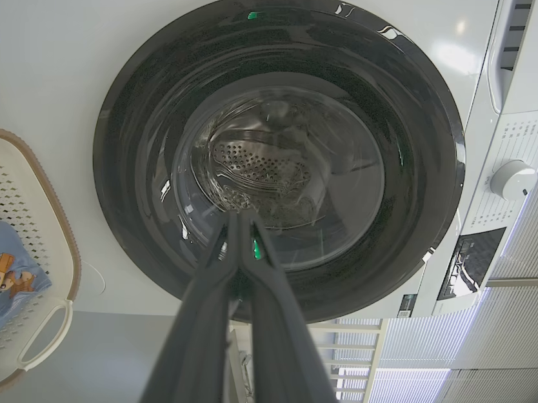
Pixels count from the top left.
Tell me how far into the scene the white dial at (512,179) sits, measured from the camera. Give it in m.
About 0.390 metres.
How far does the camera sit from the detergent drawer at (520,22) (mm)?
It's about 310 millimetres away.
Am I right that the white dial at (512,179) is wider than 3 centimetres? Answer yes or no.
yes
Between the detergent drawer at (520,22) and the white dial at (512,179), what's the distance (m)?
Best guess: 0.190 metres.
